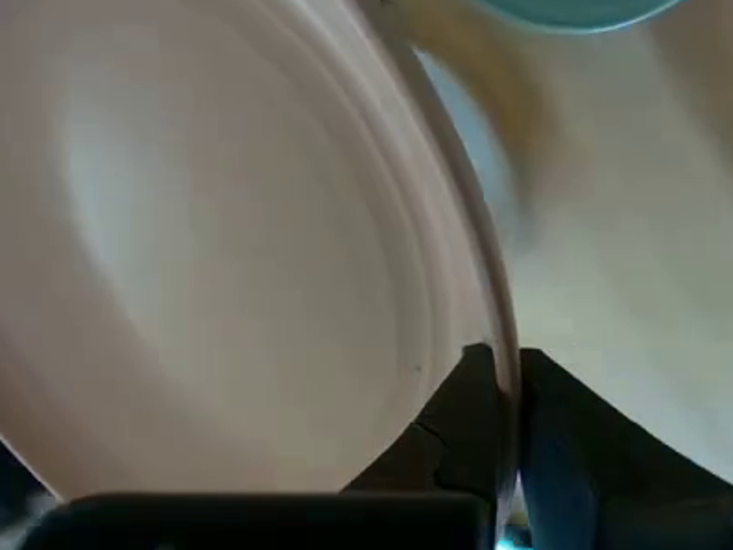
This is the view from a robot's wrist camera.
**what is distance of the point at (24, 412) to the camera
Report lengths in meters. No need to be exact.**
0.20 m

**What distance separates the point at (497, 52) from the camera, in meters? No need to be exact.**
0.30 m

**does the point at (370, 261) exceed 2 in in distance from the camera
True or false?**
true

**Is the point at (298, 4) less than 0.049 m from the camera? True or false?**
false

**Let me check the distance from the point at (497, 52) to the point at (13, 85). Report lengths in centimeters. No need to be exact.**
22 cm

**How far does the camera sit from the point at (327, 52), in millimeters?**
104 mm

